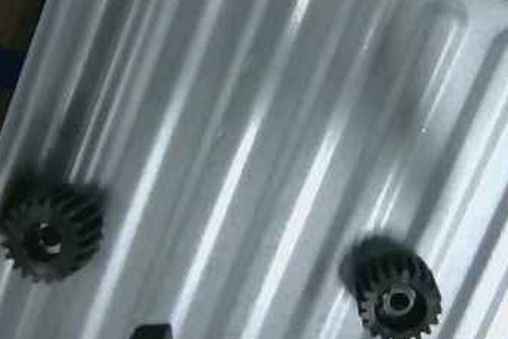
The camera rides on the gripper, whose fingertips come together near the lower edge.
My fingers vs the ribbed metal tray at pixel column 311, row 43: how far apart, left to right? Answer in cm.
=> left by 1.5
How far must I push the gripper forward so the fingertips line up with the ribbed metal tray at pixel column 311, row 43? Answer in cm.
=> 2.1
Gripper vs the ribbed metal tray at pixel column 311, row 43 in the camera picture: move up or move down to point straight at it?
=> up
